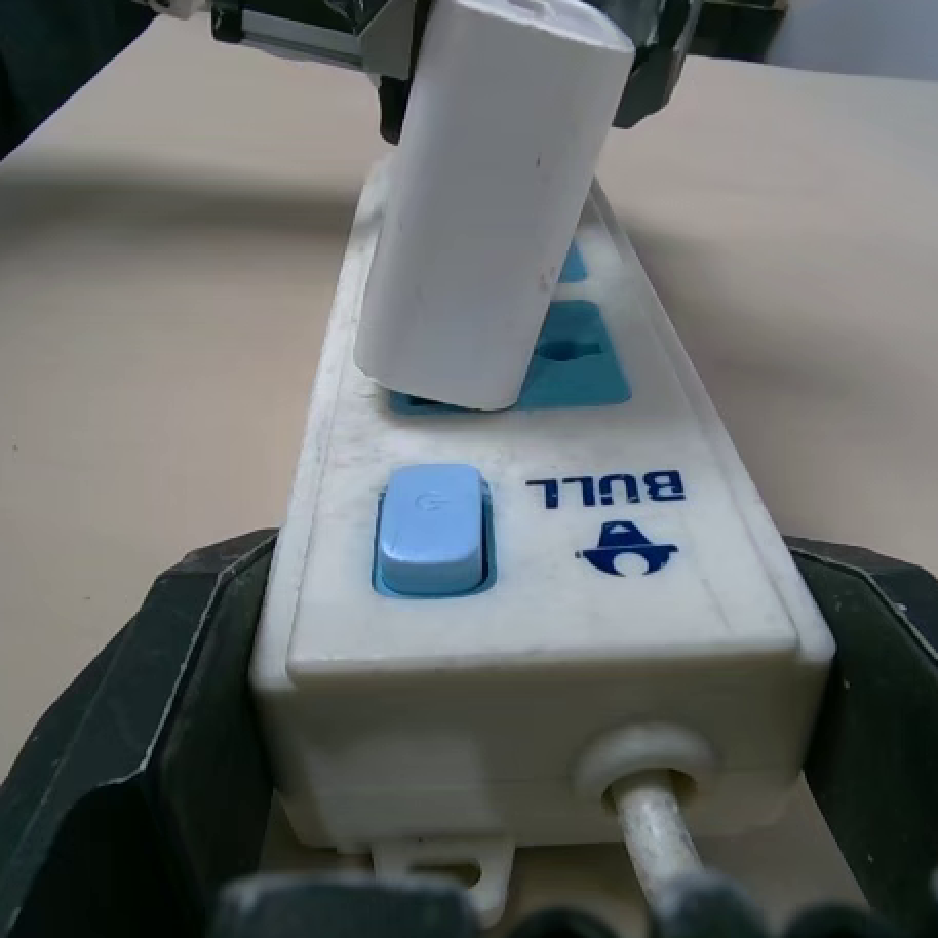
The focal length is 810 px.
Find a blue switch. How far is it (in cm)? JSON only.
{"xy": [427, 534], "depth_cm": 8.1}
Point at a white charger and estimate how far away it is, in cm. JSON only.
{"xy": [481, 193], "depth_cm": 8.9}
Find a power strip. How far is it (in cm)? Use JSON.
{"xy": [528, 542], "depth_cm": 8.5}
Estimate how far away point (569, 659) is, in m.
0.07
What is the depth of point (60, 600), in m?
0.12
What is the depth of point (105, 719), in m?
0.06
